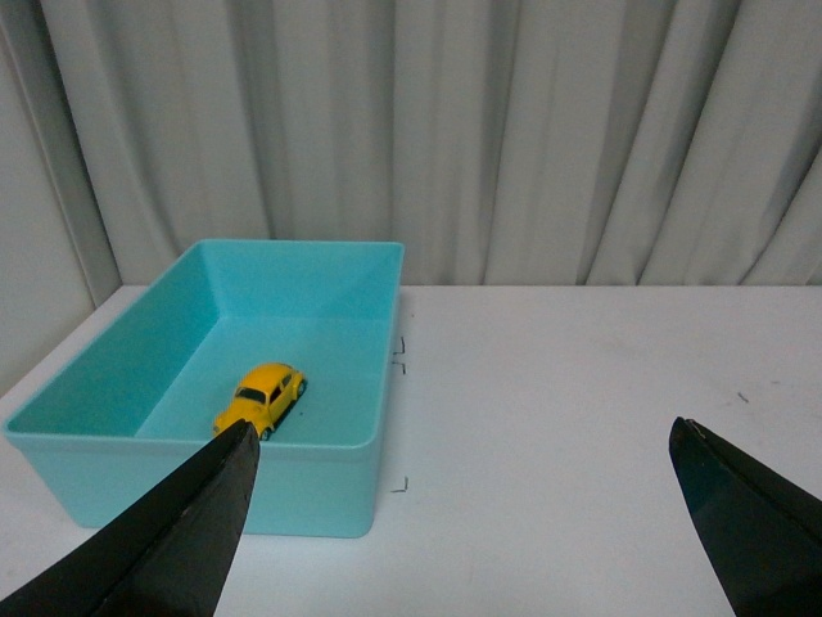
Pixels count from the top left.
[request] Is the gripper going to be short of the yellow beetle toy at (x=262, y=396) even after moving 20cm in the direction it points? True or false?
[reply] true
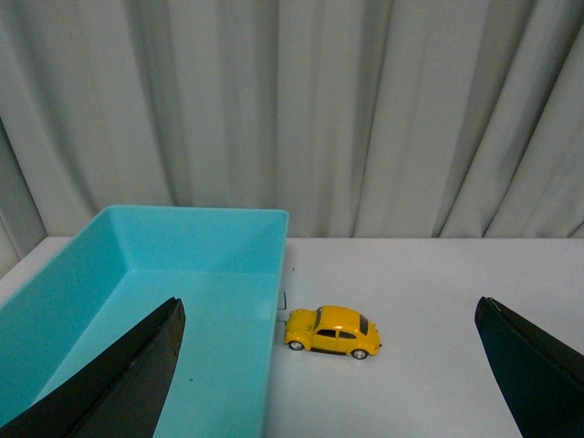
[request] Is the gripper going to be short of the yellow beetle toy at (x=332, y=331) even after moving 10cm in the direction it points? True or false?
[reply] true
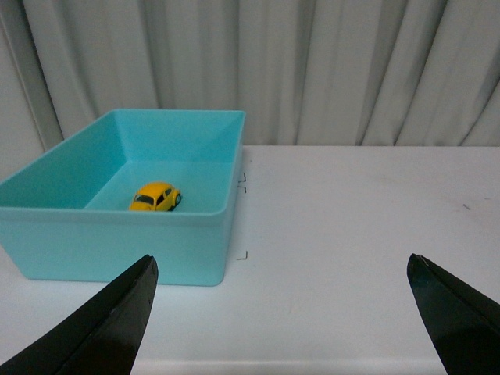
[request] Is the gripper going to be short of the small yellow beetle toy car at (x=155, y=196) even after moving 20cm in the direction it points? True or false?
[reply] true
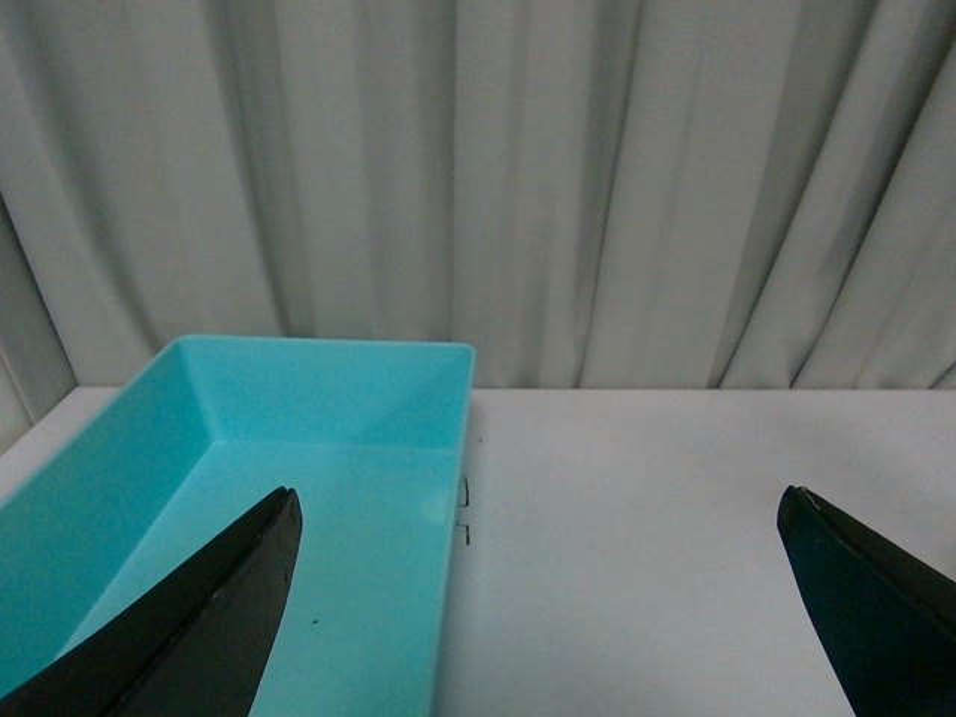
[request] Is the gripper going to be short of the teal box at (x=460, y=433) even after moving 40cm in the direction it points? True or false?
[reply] false
